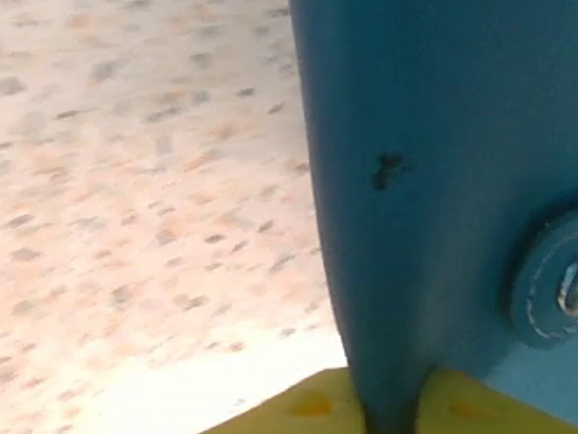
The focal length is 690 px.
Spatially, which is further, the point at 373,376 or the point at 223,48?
the point at 223,48

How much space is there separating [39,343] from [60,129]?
0.049 m

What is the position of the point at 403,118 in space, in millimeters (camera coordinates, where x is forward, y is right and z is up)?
(76, 13, 11)

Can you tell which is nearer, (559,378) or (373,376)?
(373,376)

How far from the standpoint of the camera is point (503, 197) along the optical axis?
0.297 feet

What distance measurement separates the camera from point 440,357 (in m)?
0.090

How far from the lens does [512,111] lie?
86 mm

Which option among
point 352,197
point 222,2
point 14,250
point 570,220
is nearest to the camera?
point 352,197

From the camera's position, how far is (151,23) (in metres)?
0.126

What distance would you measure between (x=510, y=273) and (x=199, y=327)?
7.2 cm

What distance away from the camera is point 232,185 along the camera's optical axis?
13.4 cm

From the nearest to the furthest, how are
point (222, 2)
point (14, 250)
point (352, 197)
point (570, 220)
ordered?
1. point (352, 197)
2. point (570, 220)
3. point (222, 2)
4. point (14, 250)

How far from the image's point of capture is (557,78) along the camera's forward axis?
0.293 feet

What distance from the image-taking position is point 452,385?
8.4 cm

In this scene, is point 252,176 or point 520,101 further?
point 252,176

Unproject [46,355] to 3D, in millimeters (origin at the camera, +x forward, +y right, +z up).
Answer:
(158, -51, -29)

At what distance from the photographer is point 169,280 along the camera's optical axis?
0.476 ft

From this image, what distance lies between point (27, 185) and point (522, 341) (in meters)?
0.099

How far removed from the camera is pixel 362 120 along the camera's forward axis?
74 millimetres

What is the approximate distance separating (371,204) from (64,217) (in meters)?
0.086

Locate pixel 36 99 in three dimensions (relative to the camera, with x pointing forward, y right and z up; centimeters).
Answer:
(13.7, -4.8, 2.3)

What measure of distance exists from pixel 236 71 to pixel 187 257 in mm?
39
